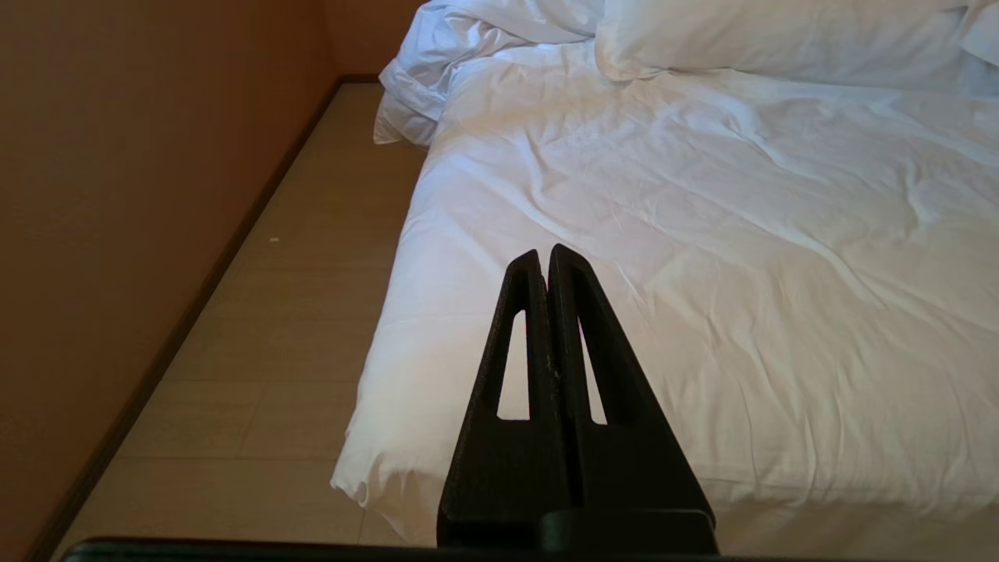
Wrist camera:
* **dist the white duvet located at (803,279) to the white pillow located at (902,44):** 669mm.
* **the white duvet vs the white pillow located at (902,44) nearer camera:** The white duvet.
